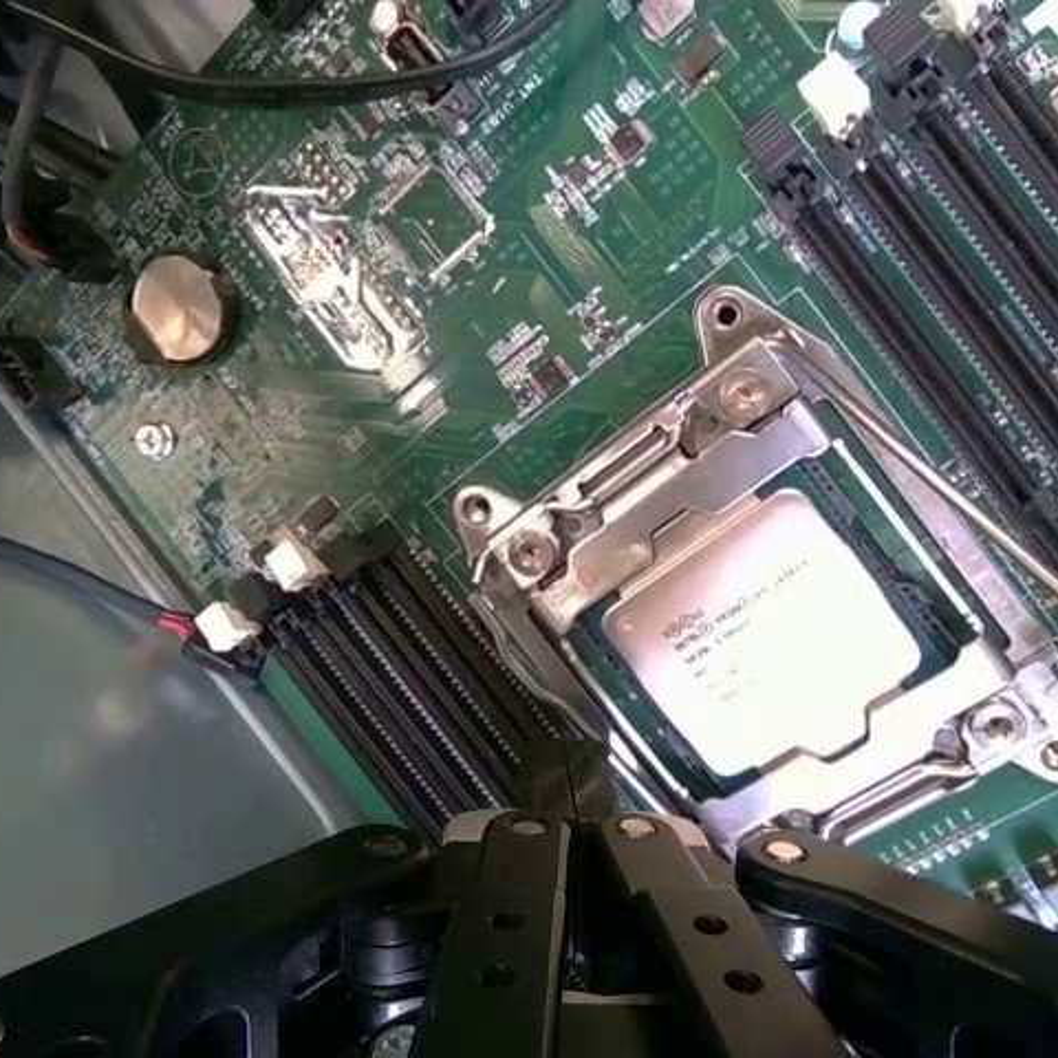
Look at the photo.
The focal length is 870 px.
Input: Spin the picture half a turn in its own plane. Which side of the round coin battery near x=181, y=305 is the metal retention bracket on then, right or left?
Output: left
Input: Ranking the objects by how close they appear to the image's bottom edge, closest first, does the round coin battery near x=181, y=305 rank above the metal retention bracket?
Output: no
Input: If y grows downward from the top of the photo, does the round coin battery near x=181, y=305 have a bigger y than the cpu?
Output: no
Input: With the camera turned upside down around its lens axis, which side of the round coin battery near x=181, y=305 would the metal retention bracket be on, left or right?
Output: left
Input: An arm moving in from the image's left side grabs the first object it reaches horizontally. Which is it, the thin socket lever or the cpu?
Output: the cpu
